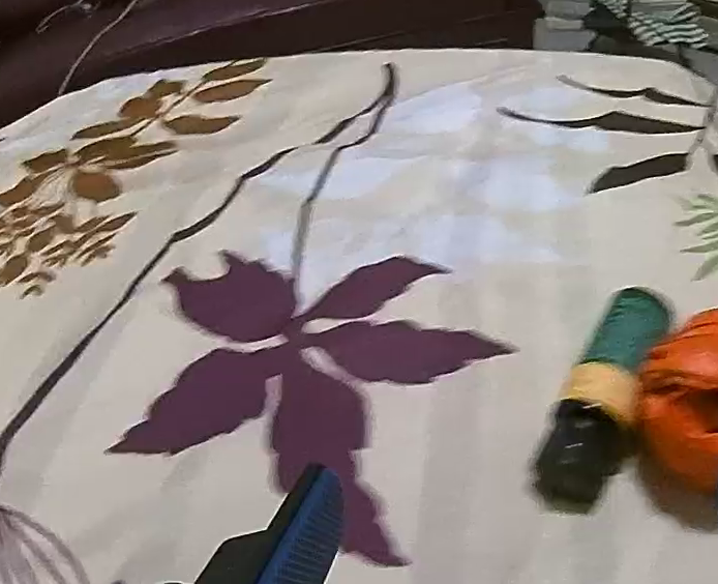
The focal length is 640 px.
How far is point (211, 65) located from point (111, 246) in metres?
0.268

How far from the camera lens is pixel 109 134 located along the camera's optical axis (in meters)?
0.398

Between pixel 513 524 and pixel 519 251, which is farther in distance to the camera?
pixel 519 251

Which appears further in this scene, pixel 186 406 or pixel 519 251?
pixel 519 251

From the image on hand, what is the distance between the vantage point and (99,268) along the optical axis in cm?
26.4

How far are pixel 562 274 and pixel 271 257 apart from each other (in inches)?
4.45

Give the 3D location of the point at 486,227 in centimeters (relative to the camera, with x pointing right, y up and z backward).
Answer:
(5.1, 2.6, -25.0)

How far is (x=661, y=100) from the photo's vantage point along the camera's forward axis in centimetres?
36.3

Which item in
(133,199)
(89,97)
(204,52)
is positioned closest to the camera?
(133,199)

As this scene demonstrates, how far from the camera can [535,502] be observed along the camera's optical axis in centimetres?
15.8

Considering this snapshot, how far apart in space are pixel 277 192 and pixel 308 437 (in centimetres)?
13.6

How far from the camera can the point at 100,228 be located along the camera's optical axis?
0.289m

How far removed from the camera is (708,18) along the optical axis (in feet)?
5.797

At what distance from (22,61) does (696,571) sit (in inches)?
70.14

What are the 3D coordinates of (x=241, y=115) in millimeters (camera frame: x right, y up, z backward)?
(-80, 112, -397)

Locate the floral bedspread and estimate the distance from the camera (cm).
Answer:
(416,194), 27.3 cm

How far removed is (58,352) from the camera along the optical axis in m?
0.226

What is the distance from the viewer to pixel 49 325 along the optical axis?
0.240 meters
